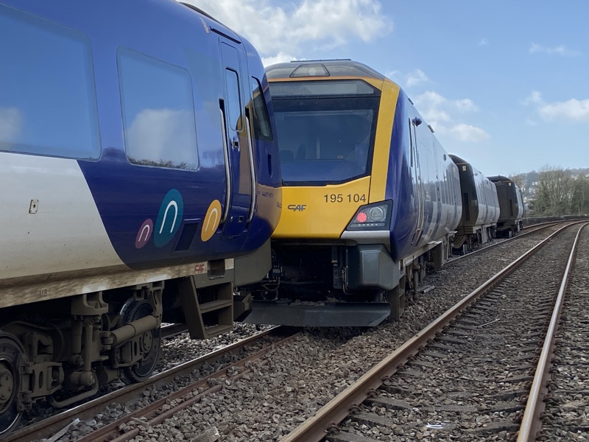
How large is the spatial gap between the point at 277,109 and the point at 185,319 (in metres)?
3.23

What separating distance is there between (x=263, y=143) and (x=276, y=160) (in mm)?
366

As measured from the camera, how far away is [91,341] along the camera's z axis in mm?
4020

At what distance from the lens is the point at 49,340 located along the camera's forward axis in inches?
155

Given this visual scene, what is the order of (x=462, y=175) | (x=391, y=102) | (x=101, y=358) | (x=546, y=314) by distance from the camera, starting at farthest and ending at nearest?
(x=462, y=175) > (x=546, y=314) > (x=391, y=102) > (x=101, y=358)

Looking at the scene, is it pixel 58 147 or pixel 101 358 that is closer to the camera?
pixel 58 147

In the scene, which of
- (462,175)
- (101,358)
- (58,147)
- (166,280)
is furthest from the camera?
(462,175)

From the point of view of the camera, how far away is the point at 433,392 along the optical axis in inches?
205

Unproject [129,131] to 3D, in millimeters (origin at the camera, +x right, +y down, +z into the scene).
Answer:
(-1052, -569, 3938)

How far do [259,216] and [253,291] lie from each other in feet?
6.24

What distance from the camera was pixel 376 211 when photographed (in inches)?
266

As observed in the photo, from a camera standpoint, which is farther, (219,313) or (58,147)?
(219,313)

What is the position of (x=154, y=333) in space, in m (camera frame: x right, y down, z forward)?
(-1.12, 0.90, 4.96)

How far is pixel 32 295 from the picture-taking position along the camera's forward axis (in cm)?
338

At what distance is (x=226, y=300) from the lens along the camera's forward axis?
18.5 feet

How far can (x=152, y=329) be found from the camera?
4.72 meters

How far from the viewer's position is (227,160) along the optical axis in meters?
4.99

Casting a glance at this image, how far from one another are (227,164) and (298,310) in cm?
260

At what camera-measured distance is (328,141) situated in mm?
7168

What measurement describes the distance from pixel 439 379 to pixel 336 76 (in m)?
3.67

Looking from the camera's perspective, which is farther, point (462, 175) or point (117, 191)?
point (462, 175)

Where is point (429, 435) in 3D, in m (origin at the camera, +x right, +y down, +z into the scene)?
(0.92, 1.45, 4.20)

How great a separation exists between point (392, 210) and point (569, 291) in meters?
6.22
